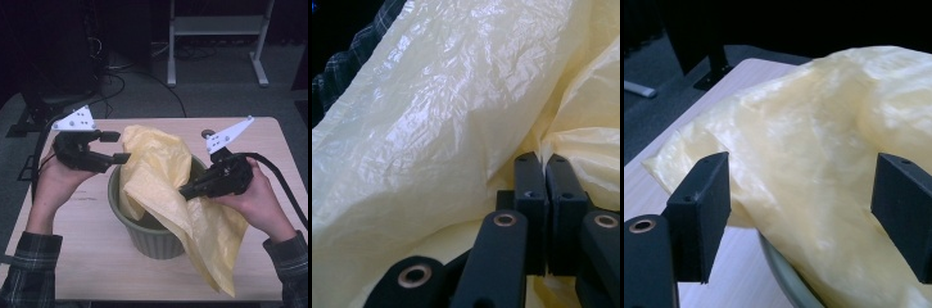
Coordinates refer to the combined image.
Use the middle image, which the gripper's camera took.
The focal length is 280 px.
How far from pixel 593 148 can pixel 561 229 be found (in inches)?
1.66

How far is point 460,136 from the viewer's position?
0.337 ft

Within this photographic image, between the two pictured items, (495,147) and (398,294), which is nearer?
(398,294)

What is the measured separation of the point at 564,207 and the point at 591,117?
0.063m

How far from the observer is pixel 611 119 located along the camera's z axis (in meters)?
0.118

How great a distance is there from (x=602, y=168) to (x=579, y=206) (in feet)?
0.097

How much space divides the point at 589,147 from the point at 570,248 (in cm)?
4.4

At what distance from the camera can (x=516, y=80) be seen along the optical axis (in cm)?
10.0

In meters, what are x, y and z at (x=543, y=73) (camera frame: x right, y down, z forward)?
(0.029, -0.030, 0.100)

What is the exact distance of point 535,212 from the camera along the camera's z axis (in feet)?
0.245

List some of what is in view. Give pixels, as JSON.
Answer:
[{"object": "bag", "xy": [431, 129]}, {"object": "film", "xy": [544, 159]}]

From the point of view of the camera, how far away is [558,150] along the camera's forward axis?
0.107m

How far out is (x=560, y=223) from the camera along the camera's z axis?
72 mm

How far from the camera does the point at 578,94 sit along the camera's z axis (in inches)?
4.35

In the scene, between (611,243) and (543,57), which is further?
(543,57)

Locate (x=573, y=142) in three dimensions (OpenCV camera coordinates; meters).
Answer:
(0.042, -0.005, 0.105)

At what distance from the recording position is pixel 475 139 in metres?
0.103
